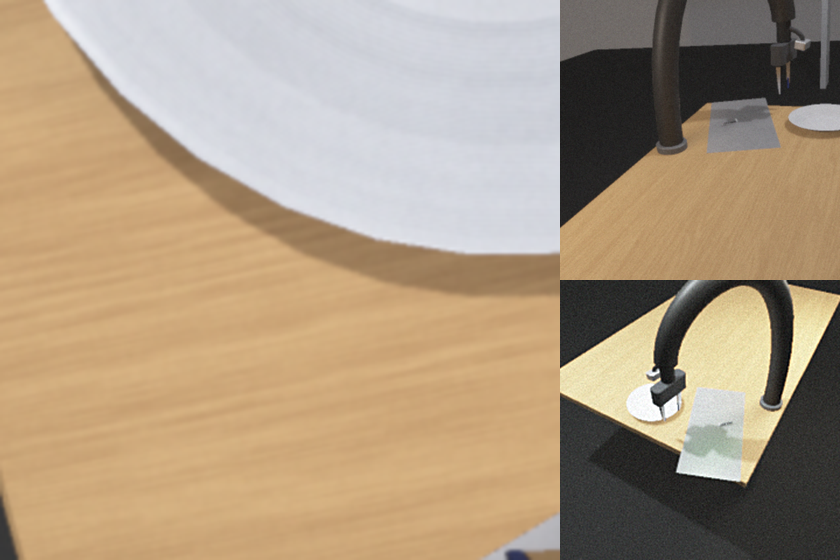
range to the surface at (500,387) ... 21.4 cm
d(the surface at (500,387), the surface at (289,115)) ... 7.5 cm
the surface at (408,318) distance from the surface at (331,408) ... 2.5 cm
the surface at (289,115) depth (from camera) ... 19.1 cm
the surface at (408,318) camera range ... 21.2 cm
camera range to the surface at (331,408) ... 21.3 cm
